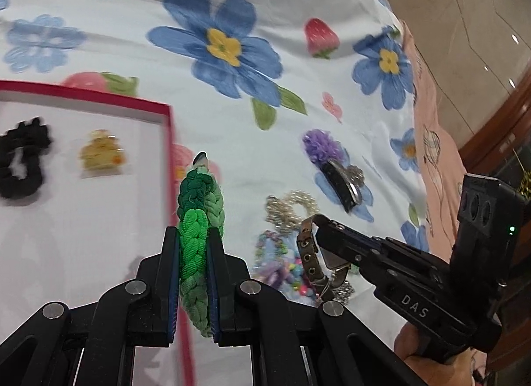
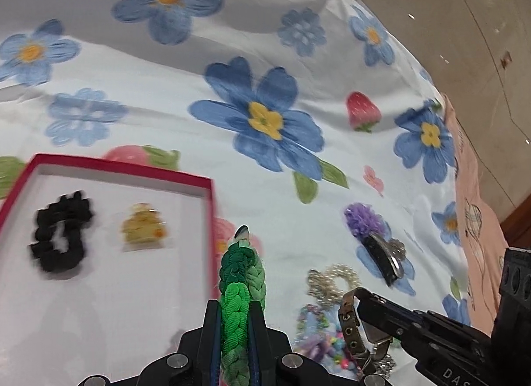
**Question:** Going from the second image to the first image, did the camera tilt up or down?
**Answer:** down

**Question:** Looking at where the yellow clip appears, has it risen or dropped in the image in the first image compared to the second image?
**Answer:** risen

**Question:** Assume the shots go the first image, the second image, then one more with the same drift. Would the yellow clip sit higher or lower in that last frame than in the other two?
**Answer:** lower

